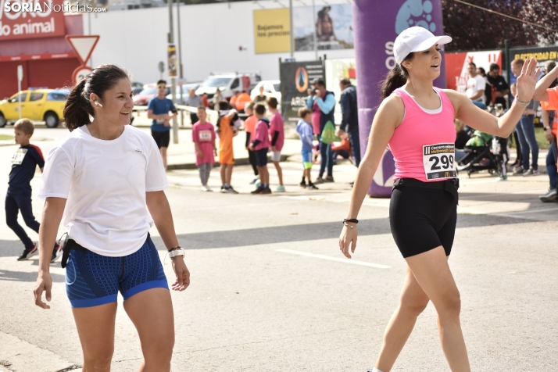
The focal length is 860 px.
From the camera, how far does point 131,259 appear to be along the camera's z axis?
3975 millimetres

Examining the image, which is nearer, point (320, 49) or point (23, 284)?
point (23, 284)

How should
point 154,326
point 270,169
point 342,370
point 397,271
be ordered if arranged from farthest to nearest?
point 270,169 > point 397,271 > point 342,370 > point 154,326

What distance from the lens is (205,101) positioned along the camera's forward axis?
115 feet

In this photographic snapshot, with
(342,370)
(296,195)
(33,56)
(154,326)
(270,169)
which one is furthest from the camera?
(33,56)

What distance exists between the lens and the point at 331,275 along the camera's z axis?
26.9ft

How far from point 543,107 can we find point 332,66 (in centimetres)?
1748

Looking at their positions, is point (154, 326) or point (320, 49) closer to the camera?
point (154, 326)

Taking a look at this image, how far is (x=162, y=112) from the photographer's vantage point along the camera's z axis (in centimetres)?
1820

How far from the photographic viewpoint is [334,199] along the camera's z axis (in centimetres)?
1445

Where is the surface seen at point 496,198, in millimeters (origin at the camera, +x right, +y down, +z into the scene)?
(3373, 200, 13336)

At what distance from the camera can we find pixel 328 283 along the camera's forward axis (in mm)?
7852

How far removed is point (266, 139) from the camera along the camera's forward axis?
15891mm

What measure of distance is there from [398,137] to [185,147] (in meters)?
22.1

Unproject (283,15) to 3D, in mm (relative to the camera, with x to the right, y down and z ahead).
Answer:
(326, -12934, 65188)

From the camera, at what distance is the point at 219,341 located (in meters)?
6.04

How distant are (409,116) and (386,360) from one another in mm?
1297

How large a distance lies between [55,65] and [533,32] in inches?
1620

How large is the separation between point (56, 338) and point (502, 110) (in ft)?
41.0

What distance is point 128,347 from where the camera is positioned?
19.6 ft

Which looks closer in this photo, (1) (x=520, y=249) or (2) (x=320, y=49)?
(1) (x=520, y=249)

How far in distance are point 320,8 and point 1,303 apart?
59.5m

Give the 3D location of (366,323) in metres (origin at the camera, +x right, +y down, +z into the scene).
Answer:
(0.64, 1.01, 6.32)
